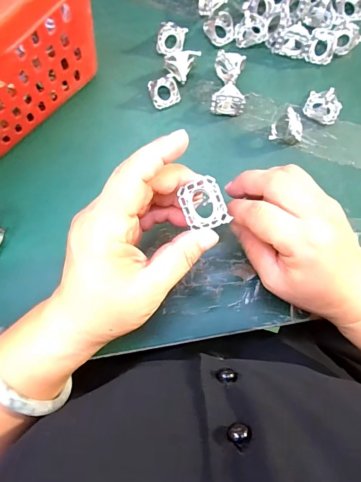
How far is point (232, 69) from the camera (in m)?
0.314
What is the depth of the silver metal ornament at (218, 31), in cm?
33.8
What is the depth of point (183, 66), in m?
0.316
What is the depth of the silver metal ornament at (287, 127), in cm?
31.1
